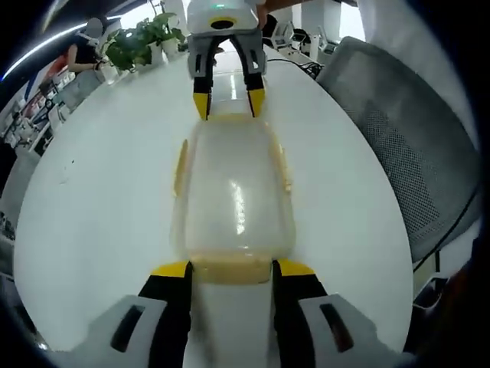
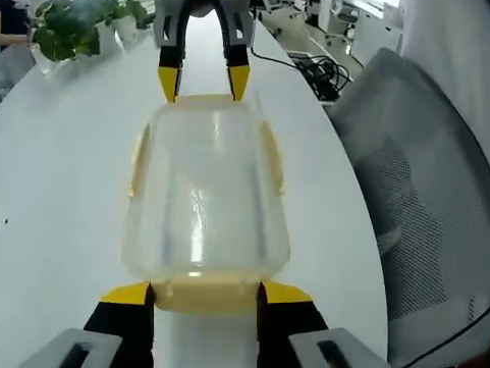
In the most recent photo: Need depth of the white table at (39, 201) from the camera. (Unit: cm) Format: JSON {"answer_cm": 23.3}
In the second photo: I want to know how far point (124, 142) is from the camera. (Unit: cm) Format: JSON {"answer_cm": 30.1}
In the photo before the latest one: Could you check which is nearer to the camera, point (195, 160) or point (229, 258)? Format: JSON {"answer": "point (229, 258)"}
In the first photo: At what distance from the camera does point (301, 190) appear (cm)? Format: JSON {"answer_cm": 16.0}
